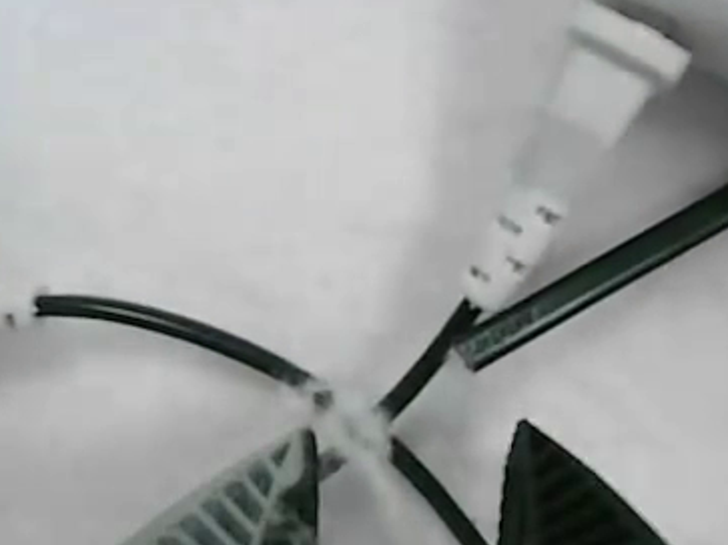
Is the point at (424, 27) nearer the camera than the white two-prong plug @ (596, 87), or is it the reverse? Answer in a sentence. Measured from the camera, the closer of the point at (424, 27) and the white two-prong plug @ (596, 87) is the white two-prong plug @ (596, 87).
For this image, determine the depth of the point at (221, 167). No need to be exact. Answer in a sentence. From the viewpoint of this photo, the point at (221, 167) is 0.15 m away.
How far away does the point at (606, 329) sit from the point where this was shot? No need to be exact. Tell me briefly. The depth of the point at (606, 329) is 0.14 m.
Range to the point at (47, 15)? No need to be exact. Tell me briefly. The scene depth at the point at (47, 15) is 0.15 m.
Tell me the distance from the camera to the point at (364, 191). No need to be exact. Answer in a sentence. Looking through the camera, the point at (364, 191) is about 0.15 m away.
